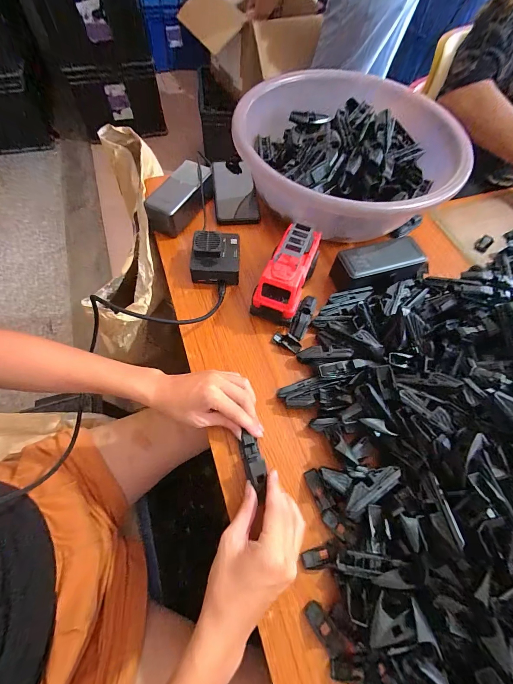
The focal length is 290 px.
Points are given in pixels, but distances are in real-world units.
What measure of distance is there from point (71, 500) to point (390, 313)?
0.516 metres

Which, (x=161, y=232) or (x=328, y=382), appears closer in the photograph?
(x=328, y=382)

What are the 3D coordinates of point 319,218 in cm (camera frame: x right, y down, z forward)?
(8.9, -17.6, 42.0)

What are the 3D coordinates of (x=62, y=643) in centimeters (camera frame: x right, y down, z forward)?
(-22.5, 35.0, 34.0)

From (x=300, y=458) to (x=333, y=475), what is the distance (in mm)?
40

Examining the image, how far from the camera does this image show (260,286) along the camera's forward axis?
0.380 m

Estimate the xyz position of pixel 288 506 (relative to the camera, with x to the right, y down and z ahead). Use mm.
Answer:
(31, 158, 282)

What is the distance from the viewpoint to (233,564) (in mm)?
246

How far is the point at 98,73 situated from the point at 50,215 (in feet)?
2.798

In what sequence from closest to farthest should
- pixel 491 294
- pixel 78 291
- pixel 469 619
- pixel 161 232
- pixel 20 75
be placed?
pixel 469 619 → pixel 491 294 → pixel 161 232 → pixel 78 291 → pixel 20 75

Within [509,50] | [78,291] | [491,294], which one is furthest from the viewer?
[78,291]

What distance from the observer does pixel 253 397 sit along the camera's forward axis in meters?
0.345

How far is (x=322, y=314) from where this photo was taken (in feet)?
1.362

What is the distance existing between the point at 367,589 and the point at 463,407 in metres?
0.211

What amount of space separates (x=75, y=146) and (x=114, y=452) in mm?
2001

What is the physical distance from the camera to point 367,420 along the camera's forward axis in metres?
0.329

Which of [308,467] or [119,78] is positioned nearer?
[308,467]

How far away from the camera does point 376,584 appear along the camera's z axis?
276 millimetres

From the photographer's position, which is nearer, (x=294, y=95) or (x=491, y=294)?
(x=491, y=294)

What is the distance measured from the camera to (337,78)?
1.764 ft

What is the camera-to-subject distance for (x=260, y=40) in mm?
1179

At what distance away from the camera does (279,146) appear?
55.8 centimetres

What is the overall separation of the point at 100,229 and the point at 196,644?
1.639 m
